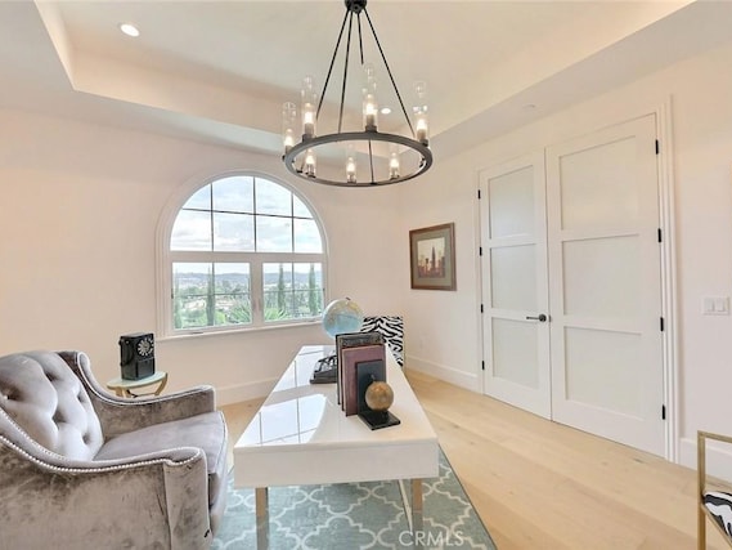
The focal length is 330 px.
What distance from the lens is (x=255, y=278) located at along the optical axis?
352 centimetres

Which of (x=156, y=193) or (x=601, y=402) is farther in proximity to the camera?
(x=156, y=193)

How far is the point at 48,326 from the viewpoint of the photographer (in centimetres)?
263

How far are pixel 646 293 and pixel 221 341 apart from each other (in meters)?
3.57

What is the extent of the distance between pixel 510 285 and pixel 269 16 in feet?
9.33

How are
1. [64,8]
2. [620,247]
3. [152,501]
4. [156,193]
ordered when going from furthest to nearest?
1. [156,193]
2. [620,247]
3. [64,8]
4. [152,501]

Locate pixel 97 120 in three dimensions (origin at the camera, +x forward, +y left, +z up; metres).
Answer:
(2.74, 2.21, 1.27)

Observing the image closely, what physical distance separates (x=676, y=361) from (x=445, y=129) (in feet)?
8.14

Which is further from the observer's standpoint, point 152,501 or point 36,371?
point 36,371

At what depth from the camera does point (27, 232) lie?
2.56 metres

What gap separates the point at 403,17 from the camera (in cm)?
205

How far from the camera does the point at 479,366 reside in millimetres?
3465

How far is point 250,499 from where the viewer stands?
190 centimetres

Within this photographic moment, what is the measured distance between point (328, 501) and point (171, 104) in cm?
303

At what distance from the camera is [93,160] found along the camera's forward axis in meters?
2.78

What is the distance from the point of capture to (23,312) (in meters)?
2.55

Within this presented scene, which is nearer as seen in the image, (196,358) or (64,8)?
(64,8)

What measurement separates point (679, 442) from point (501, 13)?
2946mm

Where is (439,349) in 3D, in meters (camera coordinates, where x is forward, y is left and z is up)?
(3.97, -0.89, -0.90)

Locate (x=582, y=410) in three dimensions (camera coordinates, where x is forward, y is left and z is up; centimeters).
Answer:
(262, -172, -108)

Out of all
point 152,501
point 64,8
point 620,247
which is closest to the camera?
point 152,501

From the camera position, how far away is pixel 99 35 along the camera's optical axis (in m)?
2.16

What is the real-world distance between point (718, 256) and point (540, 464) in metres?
1.68
